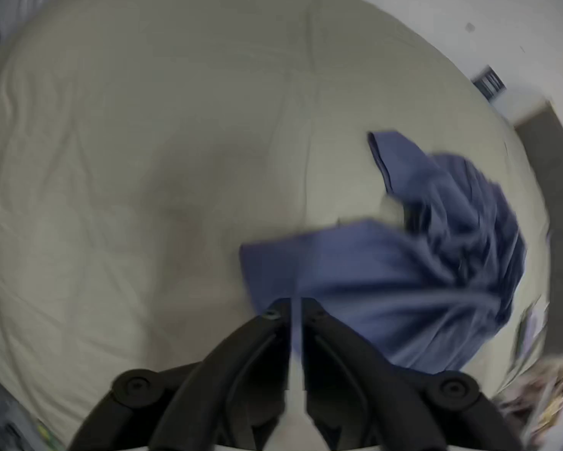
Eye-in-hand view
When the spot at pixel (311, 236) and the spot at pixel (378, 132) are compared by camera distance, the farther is the spot at pixel (378, 132).
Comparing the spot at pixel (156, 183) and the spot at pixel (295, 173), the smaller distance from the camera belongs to the spot at pixel (156, 183).
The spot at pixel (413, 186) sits 19 cm from the camera.
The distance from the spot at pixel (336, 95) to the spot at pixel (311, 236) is 15 cm.
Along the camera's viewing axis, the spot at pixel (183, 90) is 15 cm out.
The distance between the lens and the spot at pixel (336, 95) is 19 cm.
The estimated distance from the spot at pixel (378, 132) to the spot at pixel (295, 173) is 11 cm.
